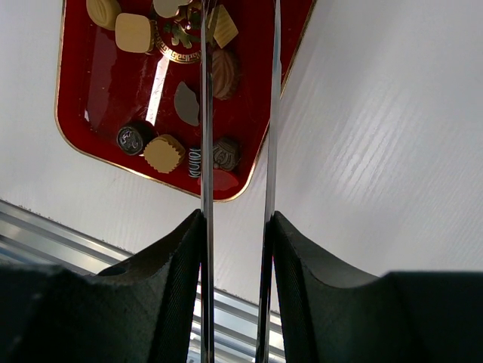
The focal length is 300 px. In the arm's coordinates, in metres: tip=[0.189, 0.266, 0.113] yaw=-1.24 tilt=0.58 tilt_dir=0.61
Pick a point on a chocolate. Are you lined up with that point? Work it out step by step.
Chocolate: pixel (225, 62)
Where the gripper would land: (261, 166)
Offset right in the image ≈ -0.025 m
Offset up in the image ≈ 0.078 m
Image right, in the arm's axes = (cos(yaw), sin(yaw)) = (cos(-1.24), sin(-1.24)) = (0.325, -0.946)
Image up, in the arm's axes = (-sin(yaw), cos(yaw)) = (0.946, 0.325)
Move = offset right × image right + offset up × image up = -0.025 × (0.325, -0.946) + 0.078 × (0.946, 0.325) = (0.066, 0.049) m
Goal = tip + move = (0.189, 0.266) + (0.066, 0.049) = (0.255, 0.315) m
Distance to move = √(0.066² + 0.049²) = 0.082 m
Lined up (within 0.02 m)? 0.082 ≥ 0.02, so no
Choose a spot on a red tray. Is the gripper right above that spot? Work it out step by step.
Red tray: pixel (104, 85)
Where the gripper would land: (261, 166)
Offset right in the image ≈ -0.128 m
Offset up in the image ≈ 0.063 m
Image right, in the arm's axes = (cos(yaw), sin(yaw)) = (cos(-1.24), sin(-1.24)) = (0.325, -0.946)
Image up, in the arm's axes = (-sin(yaw), cos(yaw)) = (0.946, 0.325)
Move = offset right × image right + offset up × image up = -0.128 × (0.325, -0.946) + 0.063 × (0.946, 0.325) = (0.018, 0.142) m
Goal = tip + move = (0.189, 0.266) + (0.018, 0.142) = (0.207, 0.408) m
Distance to move = √(0.018² + 0.142²) = 0.143 m
Lined up (within 0.02 m)? 0.143 ≥ 0.02, so no
